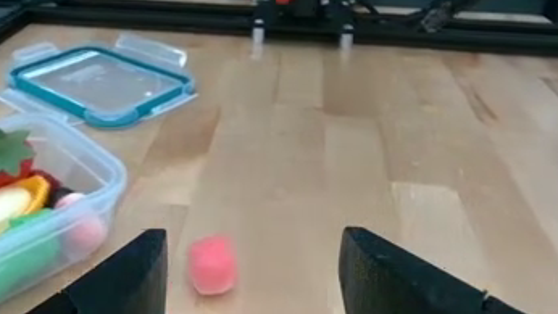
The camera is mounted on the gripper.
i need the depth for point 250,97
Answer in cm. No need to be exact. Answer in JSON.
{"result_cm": 51}

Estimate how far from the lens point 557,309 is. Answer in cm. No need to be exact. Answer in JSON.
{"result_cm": 31}

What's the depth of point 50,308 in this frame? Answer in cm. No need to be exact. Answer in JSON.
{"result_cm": 7}

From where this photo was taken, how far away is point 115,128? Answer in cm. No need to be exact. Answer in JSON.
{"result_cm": 44}

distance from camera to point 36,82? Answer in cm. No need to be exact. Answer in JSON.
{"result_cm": 48}

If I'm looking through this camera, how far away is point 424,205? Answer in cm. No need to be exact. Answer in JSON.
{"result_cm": 38}

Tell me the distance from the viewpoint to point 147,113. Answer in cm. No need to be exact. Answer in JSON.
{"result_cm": 46}

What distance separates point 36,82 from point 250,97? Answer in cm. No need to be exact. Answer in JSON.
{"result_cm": 21}

